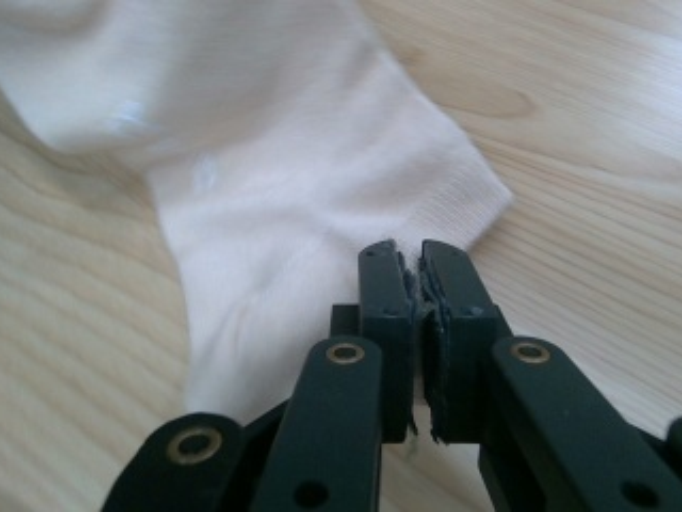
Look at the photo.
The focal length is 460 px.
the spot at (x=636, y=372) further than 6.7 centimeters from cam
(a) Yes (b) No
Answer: a
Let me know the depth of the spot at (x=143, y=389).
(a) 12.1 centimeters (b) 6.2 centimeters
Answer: a
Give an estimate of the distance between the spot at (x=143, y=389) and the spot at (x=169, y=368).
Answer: 0.8 centimeters
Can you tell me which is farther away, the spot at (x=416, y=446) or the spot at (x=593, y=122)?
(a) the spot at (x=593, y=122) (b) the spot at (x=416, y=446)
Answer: a
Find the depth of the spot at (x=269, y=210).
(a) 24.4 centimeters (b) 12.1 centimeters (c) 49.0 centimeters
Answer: b
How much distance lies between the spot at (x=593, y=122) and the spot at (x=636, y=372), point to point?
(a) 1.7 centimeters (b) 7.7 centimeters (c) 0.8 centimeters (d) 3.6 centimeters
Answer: b
